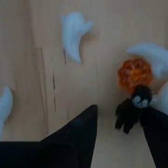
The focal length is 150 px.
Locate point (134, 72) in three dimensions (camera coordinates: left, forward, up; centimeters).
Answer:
(-3.2, 9.3, 0.7)

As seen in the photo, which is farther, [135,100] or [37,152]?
[135,100]

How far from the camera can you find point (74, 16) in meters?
0.099

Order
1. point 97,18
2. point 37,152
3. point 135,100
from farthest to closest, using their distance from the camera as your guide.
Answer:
1. point 97,18
2. point 135,100
3. point 37,152

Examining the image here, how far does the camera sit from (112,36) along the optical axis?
0.104 metres

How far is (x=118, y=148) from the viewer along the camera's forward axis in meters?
0.106

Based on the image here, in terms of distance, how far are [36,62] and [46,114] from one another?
38 mm

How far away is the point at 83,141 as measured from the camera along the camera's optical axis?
0.068 m

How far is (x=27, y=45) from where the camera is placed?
0.372 feet

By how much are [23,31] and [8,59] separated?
0.90 inches

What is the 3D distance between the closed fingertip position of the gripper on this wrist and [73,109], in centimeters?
3.3

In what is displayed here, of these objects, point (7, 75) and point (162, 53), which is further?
point (7, 75)

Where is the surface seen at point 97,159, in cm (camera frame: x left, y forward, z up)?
(-1.0, 10.9, -5.5)

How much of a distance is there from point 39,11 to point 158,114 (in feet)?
0.339

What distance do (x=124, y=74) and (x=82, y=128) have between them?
45 mm

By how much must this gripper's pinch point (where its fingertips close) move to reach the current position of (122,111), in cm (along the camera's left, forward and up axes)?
(0.1, -1.2, 0.1)

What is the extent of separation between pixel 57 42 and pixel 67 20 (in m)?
0.017

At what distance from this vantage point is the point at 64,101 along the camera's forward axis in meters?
0.111

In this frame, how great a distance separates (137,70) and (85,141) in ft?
0.174

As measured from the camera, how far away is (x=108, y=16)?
0.339 ft

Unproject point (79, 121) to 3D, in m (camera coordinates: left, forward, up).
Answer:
(0.002, 0.080, -0.019)

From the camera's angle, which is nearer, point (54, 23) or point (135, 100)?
point (135, 100)

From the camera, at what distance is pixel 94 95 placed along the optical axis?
4.23 inches

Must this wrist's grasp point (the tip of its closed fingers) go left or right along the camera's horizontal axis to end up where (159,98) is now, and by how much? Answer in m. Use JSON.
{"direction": "right", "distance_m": 0.023}

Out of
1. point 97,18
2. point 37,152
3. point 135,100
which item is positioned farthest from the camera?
point 97,18

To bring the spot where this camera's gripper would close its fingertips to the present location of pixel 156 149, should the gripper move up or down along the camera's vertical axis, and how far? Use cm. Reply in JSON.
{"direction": "down", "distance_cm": 1.8}

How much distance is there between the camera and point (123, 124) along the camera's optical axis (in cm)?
10.4
